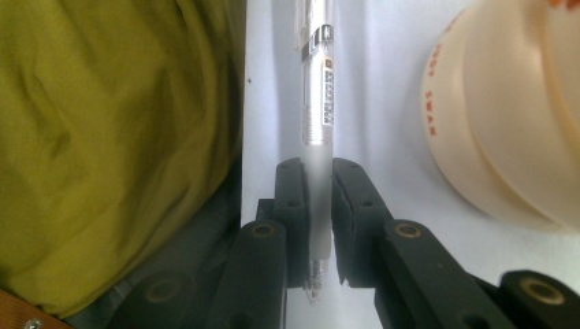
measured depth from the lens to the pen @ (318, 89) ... 8 cm
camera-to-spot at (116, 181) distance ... 19 cm
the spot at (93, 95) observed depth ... 17 cm
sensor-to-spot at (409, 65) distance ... 14 cm
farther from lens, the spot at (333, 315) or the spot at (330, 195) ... the spot at (333, 315)
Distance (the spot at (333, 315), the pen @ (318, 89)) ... 10 cm
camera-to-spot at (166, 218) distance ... 20 cm
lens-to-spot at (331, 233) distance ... 9 cm
